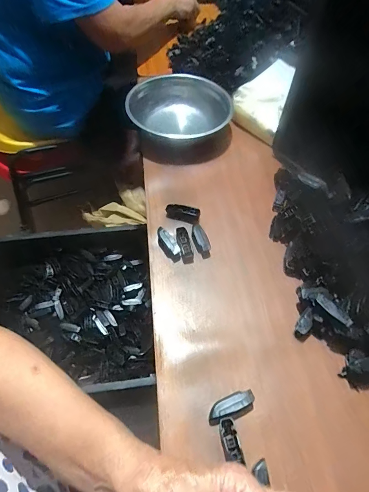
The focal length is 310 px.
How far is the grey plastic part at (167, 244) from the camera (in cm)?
48.0
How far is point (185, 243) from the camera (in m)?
0.479
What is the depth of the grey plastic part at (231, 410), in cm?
35.9
